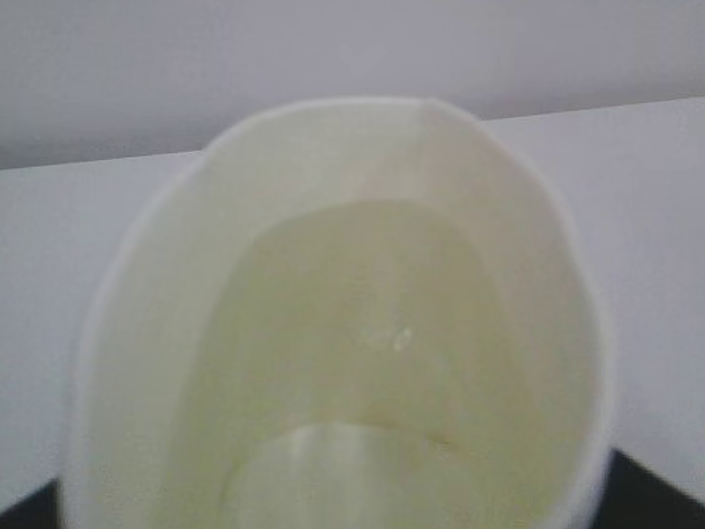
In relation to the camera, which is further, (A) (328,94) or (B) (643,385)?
(A) (328,94)

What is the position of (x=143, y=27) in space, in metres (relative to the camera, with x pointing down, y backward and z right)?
(-0.136, -0.375, -0.120)

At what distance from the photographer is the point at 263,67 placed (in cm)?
40.8

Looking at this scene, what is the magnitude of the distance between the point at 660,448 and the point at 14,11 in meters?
0.373

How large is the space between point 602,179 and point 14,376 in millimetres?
312

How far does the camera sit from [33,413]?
25.5 cm

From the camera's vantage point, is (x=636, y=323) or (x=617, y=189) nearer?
(x=636, y=323)

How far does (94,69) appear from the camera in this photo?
0.389 m

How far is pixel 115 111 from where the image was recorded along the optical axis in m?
0.412

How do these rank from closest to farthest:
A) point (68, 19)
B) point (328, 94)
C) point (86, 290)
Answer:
point (86, 290) → point (68, 19) → point (328, 94)

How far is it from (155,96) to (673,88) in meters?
0.362

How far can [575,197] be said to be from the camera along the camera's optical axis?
0.366 m

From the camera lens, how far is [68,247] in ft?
1.095

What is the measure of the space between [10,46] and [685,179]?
388 millimetres

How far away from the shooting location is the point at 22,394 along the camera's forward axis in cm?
26.2

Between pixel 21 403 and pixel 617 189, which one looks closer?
pixel 21 403

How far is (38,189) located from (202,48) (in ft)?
0.408

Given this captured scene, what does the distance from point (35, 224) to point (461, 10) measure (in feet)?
0.902

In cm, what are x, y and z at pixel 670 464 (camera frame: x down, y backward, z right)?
(6.8, -23.8, 10.9)

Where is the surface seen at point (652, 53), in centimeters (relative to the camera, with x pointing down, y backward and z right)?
(-14.4, -45.5, 20.5)

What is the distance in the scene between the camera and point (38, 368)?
273 mm

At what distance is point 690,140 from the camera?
41.5cm

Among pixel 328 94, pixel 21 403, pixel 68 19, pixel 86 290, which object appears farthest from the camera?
pixel 328 94
